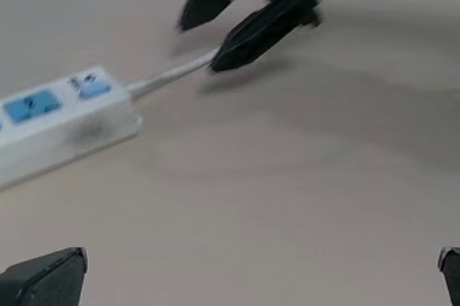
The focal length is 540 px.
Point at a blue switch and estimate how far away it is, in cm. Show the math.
Location: (37, 104)
Edge pixels: (8, 114), (56, 97)
Size in the image = sqrt((56 - 8)^2 + (114 - 97)^2) = 51 px
Physical size ≈ 3.3 cm
Distance = focal length * physical size / size in the image = 540 * 3.3 / 51 = 34.9 cm
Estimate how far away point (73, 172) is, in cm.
36.1
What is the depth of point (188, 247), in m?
0.300
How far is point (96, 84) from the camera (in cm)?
37.5
